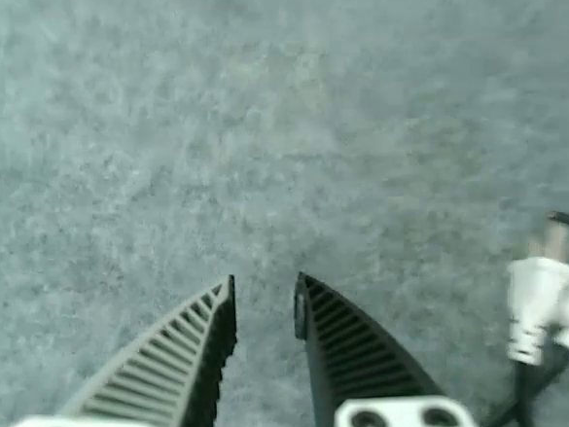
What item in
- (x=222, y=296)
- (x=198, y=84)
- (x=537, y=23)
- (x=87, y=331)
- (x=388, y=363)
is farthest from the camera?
(x=537, y=23)

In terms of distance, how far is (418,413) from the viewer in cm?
7.5

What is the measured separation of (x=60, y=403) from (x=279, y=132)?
12.5 centimetres

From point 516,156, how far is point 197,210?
133mm

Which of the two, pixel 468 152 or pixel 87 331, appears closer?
pixel 87 331

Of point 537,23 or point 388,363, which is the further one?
point 537,23

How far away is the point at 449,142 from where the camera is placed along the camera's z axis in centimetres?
18.5

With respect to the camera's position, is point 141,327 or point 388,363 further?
point 141,327

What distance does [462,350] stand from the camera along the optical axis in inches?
6.53

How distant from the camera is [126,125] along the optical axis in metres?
0.172

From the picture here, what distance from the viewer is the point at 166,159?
0.170 meters

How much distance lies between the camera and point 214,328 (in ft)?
0.338

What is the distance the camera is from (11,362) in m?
0.149

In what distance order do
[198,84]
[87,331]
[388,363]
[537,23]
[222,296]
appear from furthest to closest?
[537,23]
[198,84]
[87,331]
[222,296]
[388,363]

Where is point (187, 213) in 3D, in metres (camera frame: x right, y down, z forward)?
(-0.037, 0.000, 0.166)

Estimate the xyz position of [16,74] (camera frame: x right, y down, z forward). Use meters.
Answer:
(-0.106, -0.055, 0.172)

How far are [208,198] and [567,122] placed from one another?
156 mm

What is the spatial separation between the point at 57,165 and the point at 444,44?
168 millimetres

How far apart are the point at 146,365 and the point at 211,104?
0.116 meters

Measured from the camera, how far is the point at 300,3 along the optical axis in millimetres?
192

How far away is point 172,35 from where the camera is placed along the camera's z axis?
183mm

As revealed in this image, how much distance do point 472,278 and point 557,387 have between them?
4.9 cm

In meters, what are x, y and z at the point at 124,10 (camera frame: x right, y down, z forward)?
(-0.067, -0.085, 0.183)
